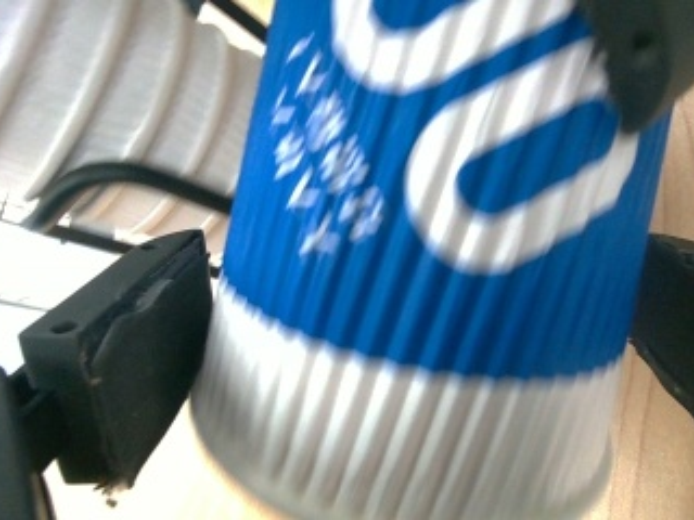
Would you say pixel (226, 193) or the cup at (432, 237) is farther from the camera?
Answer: The farther one is pixel (226, 193).
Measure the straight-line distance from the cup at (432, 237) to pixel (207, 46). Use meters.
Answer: Looks like 0.122 m.
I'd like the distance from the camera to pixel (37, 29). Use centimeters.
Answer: Approximately 11.5 cm.
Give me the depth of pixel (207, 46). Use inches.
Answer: The camera is 5.7 in from pixel (207, 46).
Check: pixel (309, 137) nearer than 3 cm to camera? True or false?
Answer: False
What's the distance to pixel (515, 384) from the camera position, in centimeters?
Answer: It's 5.7 cm away.
